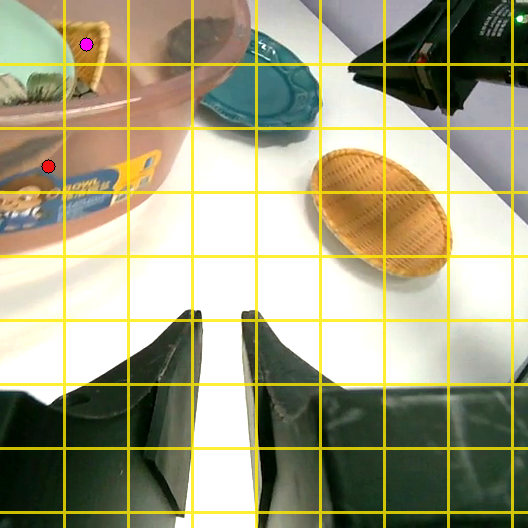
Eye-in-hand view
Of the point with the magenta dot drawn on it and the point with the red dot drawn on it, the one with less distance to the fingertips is the point with the red dot drawn on it.
